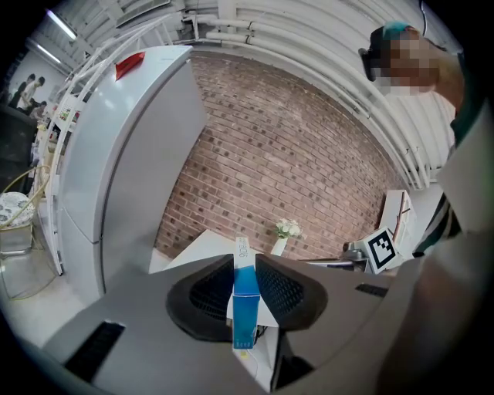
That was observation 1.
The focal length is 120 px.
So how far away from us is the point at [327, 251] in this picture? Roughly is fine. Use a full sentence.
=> From the lens, the point at [327, 251] is about 0.92 metres away.
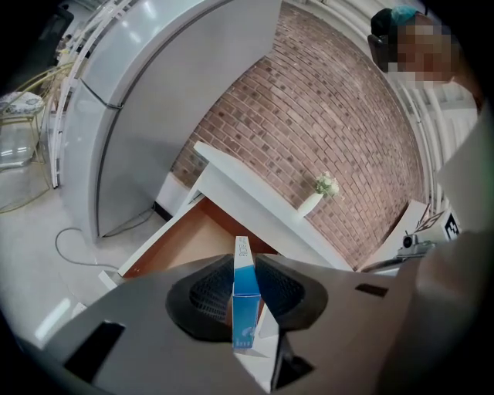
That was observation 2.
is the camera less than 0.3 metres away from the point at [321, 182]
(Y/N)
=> N
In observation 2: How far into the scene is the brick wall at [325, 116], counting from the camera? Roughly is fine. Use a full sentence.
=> From the lens, the brick wall at [325, 116] is about 0.62 metres away.
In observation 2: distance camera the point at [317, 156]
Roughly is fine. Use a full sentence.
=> The depth of the point at [317, 156] is 0.71 metres.
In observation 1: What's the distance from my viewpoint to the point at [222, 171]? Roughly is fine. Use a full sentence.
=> Along the camera's viewing axis, the point at [222, 171] is 0.85 metres out.
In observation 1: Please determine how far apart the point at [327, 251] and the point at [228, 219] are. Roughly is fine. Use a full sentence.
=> Measured point to point, the point at [327, 251] and the point at [228, 219] are 0.99 metres apart.
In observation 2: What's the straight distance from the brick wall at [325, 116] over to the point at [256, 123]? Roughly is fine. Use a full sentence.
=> distance from the brick wall at [325, 116] to the point at [256, 123] is roughly 0.50 metres
